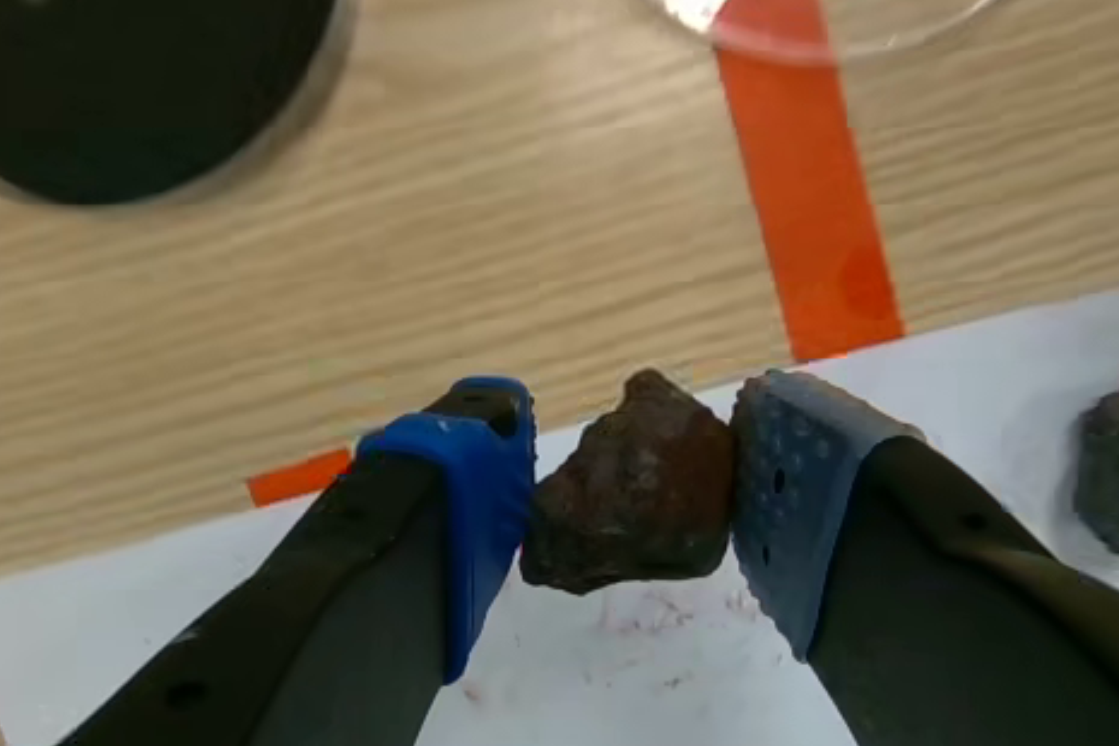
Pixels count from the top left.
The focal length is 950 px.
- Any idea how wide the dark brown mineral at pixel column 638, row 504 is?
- 2.5 cm
